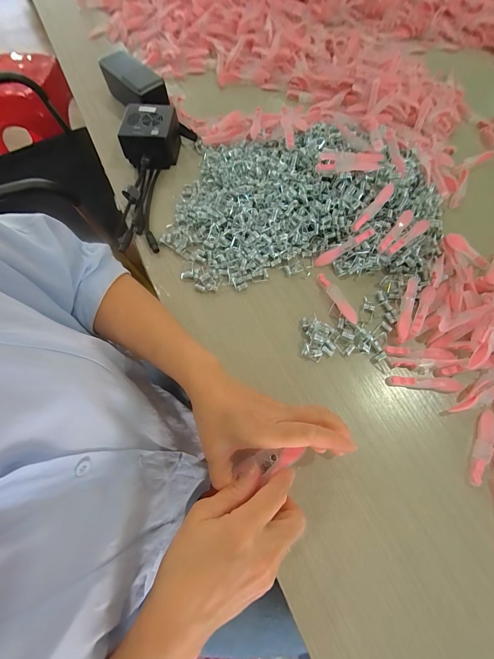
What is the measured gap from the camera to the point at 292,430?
23.6 centimetres

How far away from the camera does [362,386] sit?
1.032 ft

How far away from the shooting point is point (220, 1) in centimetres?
58.4

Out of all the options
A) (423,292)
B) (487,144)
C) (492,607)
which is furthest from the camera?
(487,144)

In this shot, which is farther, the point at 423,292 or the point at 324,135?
the point at 324,135

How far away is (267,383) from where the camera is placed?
1.029 feet

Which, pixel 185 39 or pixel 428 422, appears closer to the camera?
pixel 428 422

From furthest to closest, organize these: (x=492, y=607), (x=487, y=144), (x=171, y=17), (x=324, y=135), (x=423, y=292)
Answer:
(x=171, y=17)
(x=487, y=144)
(x=324, y=135)
(x=423, y=292)
(x=492, y=607)

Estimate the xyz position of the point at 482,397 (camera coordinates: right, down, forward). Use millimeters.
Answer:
(249, 72, 299)

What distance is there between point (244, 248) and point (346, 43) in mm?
503

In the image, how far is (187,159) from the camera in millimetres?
465

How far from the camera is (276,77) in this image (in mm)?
533

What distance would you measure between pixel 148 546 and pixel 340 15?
99.6 centimetres

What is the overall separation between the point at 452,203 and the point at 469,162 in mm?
100

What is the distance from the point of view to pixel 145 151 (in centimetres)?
42.1

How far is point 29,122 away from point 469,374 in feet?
4.98

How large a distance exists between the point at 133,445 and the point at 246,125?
0.50m

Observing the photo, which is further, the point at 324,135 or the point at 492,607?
the point at 324,135

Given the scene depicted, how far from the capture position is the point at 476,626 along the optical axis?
232 millimetres

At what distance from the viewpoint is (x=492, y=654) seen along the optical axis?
0.23 meters

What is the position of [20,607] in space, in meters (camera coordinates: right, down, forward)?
(-0.119, 0.146, 0.149)

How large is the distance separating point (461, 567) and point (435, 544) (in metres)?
0.03

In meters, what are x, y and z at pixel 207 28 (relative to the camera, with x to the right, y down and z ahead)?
(-0.080, -0.612, 0.577)
